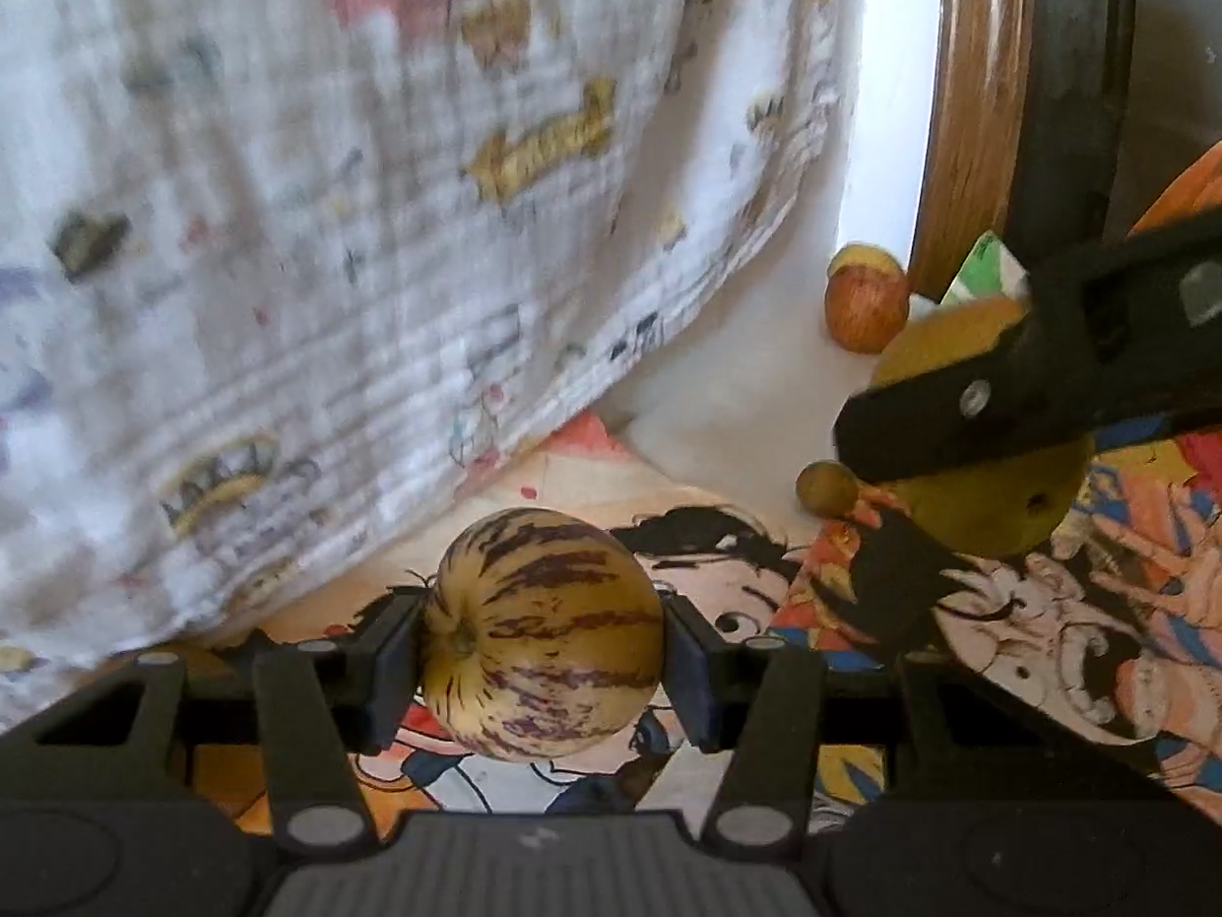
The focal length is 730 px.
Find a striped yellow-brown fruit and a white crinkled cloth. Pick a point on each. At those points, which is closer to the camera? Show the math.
Striped yellow-brown fruit: at (542, 617), depth ≈ 12.2 cm
White crinkled cloth: at (229, 146), depth ≈ 14.5 cm
Compare the depths: 12.2 < 14.5
Closer to the camera: striped yellow-brown fruit
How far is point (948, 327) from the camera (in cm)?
13.3
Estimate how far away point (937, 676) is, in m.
0.082
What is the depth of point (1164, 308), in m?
0.067
